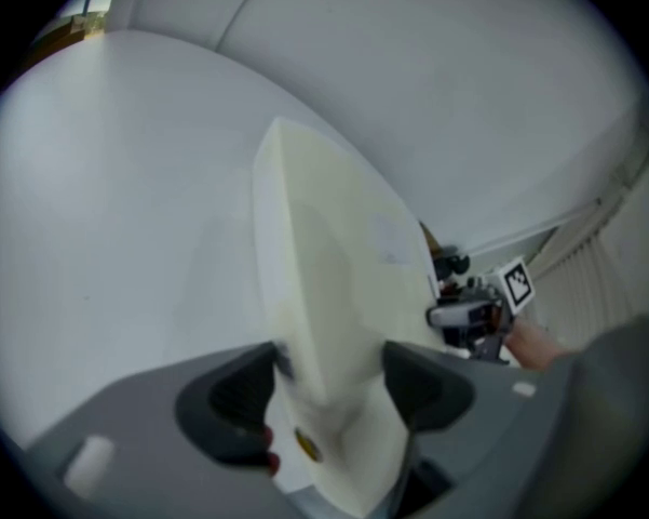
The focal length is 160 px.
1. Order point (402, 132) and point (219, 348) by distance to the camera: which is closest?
point (219, 348)
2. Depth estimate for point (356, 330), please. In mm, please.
about 97 millimetres
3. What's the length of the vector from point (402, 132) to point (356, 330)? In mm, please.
about 600 millimetres
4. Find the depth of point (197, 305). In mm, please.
about 95 millimetres
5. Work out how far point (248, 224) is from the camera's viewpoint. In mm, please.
about 140 millimetres
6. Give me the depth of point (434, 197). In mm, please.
about 666 millimetres
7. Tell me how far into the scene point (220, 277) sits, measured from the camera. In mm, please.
about 112 millimetres
